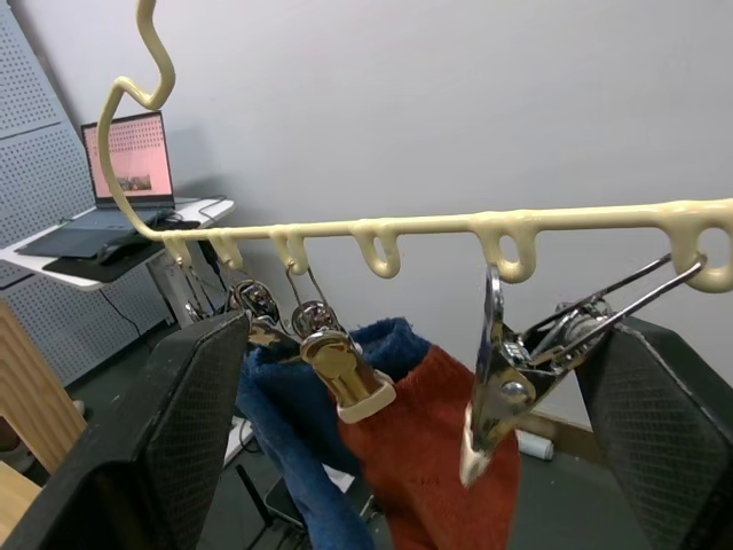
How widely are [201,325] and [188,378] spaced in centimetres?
2.0

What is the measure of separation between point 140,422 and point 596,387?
8.2 cm

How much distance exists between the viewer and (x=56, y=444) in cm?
41.1

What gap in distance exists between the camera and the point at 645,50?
2.010 ft

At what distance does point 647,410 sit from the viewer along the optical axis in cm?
7.5

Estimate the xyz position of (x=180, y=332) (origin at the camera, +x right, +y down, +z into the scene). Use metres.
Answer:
(-0.036, 0.012, 0.085)

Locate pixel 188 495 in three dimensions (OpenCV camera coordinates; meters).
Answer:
(-0.028, 0.035, 0.070)

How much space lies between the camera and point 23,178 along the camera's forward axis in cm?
131.5

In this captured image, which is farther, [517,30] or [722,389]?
[517,30]

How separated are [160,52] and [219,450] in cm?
10.0

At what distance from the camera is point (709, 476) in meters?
0.062

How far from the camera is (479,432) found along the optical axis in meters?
0.104

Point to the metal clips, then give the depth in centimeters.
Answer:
(491,389), 9.4 centimeters

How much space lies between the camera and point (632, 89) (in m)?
0.644

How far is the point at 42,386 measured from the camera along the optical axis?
395 mm

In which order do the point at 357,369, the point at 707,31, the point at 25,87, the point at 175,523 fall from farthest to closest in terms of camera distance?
the point at 25,87 → the point at 707,31 → the point at 357,369 → the point at 175,523

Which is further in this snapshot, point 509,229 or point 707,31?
point 707,31
